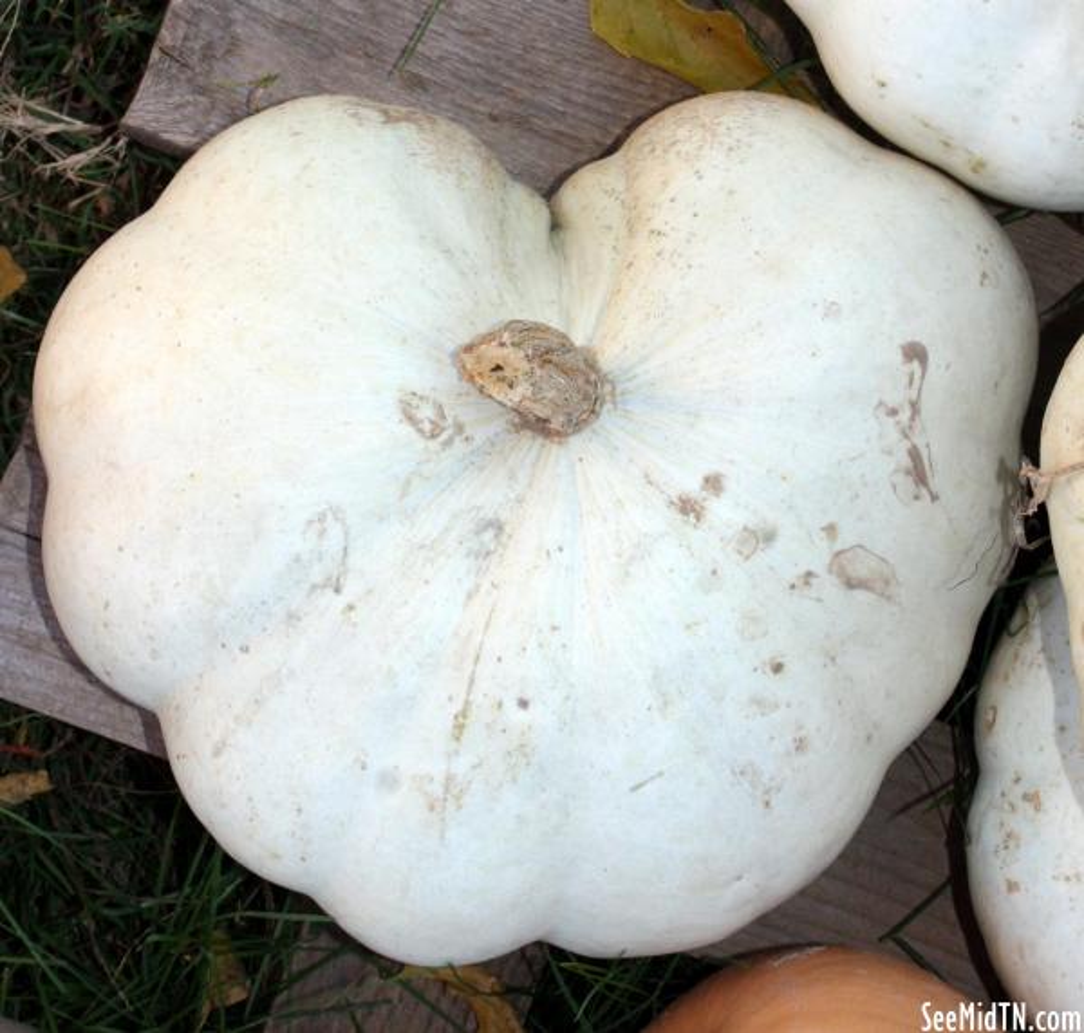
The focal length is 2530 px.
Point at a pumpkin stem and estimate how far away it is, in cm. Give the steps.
Location: (535, 376)
Endpoints: (467, 344), (598, 409)
Size in the image = sqrt((598 - 467)**2 + (409 - 344)**2) = 146 px
Actual size ~ 4.5 cm
Depth = focal length * actual size / size in the image = 2530 * 4.5 / 146 = 78.0 cm
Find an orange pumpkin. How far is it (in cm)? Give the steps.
Location: (813, 994)
Endpoints: (647, 1030), (962, 994)
Size in the image = sqrt((962 - 647)**2 + (1030 - 994)**2) = 317 px
Actual size ~ 11.1 cm
Depth = focal length * actual size / size in the image = 2530 * 11.1 / 317 = 88.6 cm
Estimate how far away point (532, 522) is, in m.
0.78
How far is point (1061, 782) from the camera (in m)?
0.86
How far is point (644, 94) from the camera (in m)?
0.94
